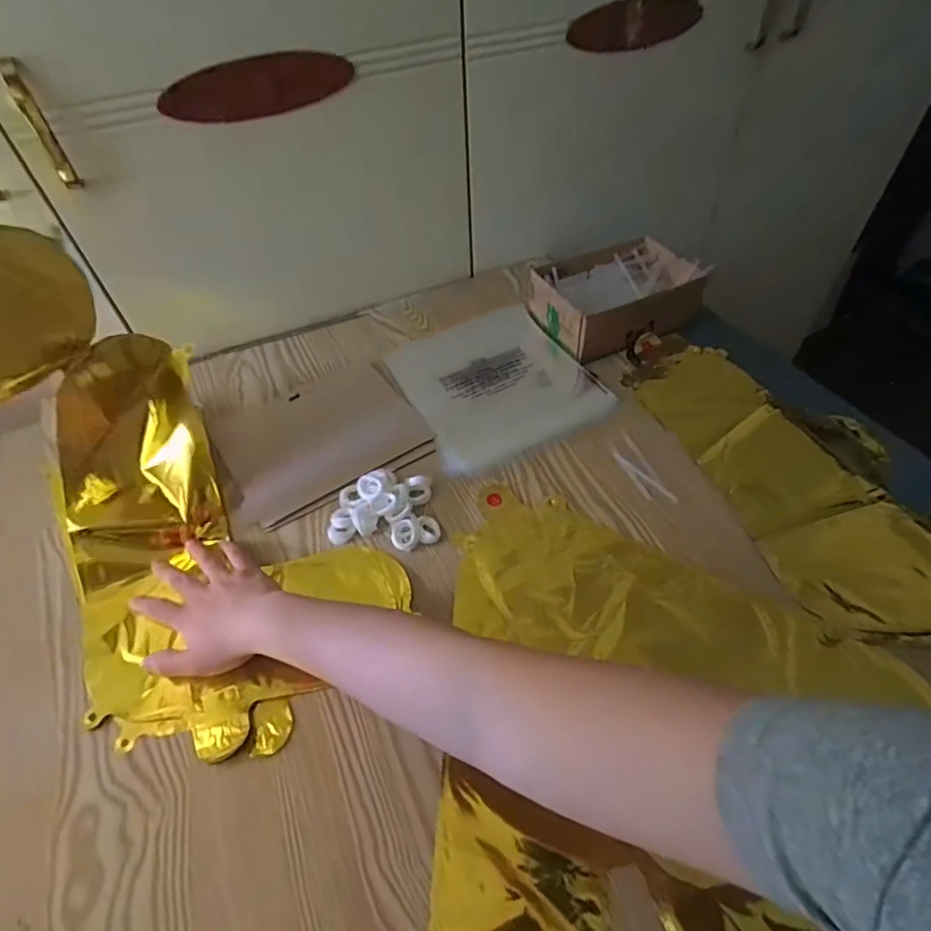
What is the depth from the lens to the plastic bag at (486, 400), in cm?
62.6
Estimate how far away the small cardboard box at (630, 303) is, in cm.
68.2
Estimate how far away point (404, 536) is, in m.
0.49
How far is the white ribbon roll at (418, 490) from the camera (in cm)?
52.8
